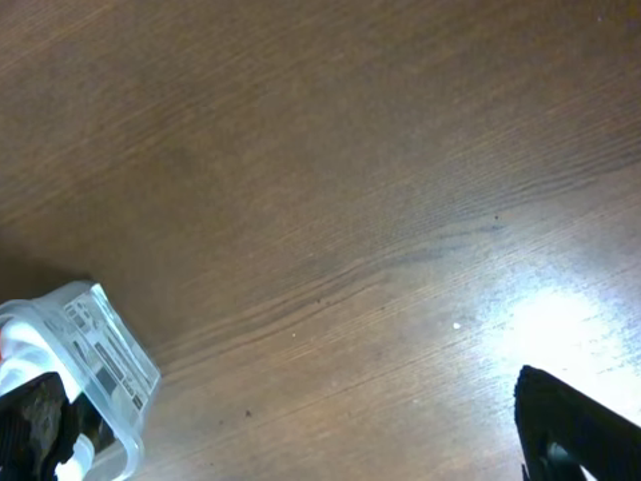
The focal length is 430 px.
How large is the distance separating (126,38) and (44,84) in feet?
0.234

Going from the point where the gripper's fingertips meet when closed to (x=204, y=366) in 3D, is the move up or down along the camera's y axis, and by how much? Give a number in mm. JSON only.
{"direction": "down", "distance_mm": 71}

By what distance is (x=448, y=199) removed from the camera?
13.50 inches

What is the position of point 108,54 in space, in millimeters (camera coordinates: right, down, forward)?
(-155, -137, 301)

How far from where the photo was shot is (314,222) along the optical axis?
33.8cm

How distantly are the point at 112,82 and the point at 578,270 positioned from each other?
38.8 centimetres

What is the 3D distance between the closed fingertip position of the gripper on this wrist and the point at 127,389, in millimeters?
235

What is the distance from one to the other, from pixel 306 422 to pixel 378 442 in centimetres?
6.6

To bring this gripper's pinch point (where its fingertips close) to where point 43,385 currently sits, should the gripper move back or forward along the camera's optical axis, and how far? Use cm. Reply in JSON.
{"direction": "back", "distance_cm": 1.8}

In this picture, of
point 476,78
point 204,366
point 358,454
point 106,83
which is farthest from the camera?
point 358,454

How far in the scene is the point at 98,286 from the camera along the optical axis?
329 millimetres

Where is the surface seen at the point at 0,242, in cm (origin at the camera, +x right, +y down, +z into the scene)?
(-25.6, 0.2, 32.1)

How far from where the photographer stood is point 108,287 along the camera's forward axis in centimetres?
33.5

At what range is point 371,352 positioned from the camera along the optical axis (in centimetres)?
36.3

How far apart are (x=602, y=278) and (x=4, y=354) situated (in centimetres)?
42.5

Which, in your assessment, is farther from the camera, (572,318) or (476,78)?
(572,318)

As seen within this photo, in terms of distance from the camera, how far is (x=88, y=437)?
0.264 metres

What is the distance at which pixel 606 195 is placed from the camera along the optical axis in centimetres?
35.2

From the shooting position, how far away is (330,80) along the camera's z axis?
318 millimetres

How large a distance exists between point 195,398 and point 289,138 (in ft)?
0.754

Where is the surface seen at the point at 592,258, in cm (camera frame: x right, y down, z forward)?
(21.2, 1.4, 36.2)

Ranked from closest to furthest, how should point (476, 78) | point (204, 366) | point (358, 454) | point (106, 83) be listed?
point (106, 83) → point (476, 78) → point (204, 366) → point (358, 454)

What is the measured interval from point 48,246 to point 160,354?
126 mm

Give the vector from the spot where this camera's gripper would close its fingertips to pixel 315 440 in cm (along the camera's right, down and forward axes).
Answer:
(0.5, 13.9, 28.2)

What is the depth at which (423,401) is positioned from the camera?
0.377m

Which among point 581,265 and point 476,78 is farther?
point 581,265

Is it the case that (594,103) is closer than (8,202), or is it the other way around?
(8,202)
